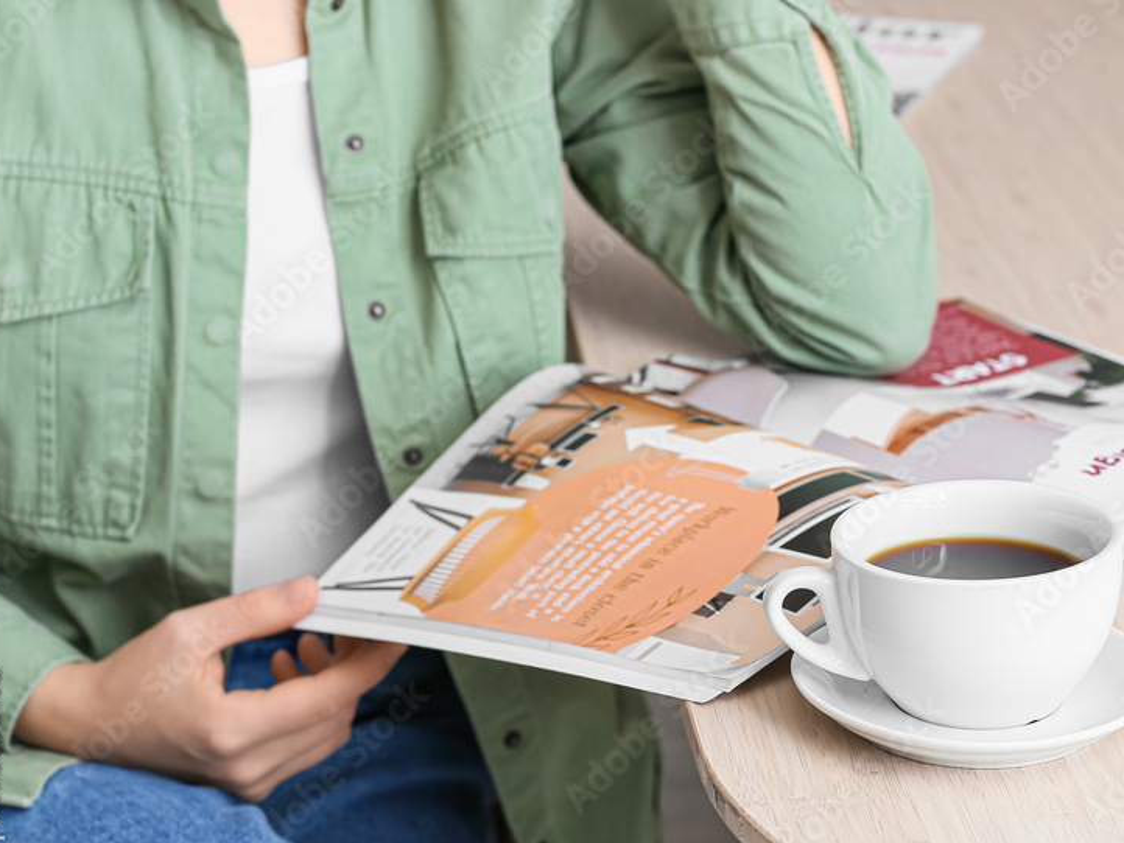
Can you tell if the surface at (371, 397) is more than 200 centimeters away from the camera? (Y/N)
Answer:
N
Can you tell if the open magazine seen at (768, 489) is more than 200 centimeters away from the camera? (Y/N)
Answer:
N
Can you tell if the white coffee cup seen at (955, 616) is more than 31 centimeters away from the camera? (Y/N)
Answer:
Y
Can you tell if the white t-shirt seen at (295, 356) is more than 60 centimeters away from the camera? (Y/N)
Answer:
Y
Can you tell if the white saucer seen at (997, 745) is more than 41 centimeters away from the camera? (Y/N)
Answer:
Y
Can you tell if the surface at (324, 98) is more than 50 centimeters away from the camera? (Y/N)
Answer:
Y
